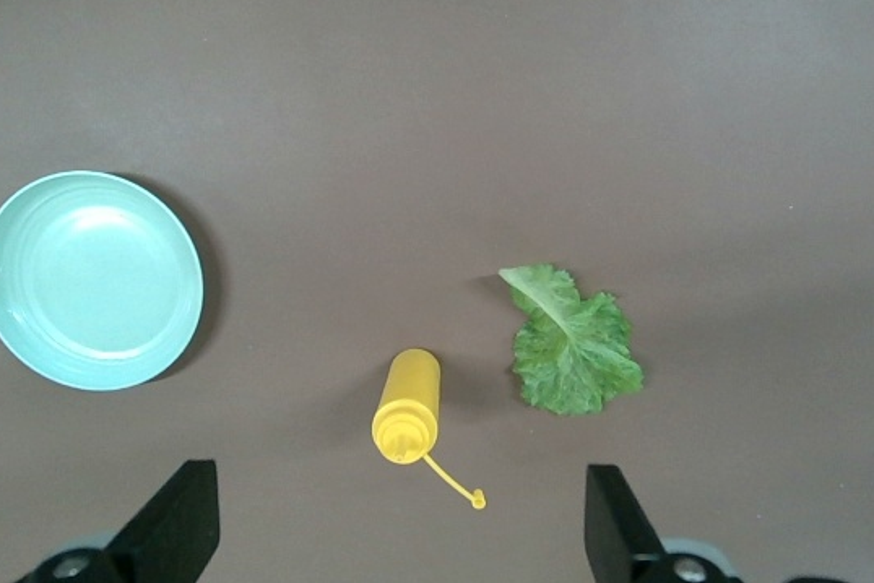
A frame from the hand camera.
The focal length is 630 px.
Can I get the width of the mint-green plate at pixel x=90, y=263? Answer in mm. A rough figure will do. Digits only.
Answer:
199
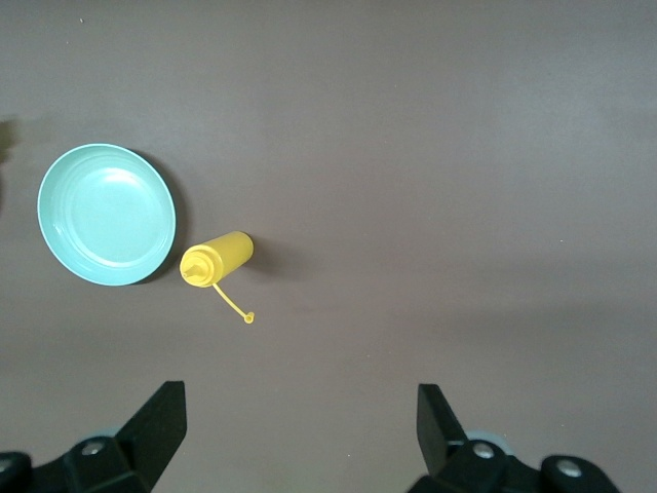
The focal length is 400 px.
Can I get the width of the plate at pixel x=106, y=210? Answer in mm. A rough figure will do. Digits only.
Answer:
201
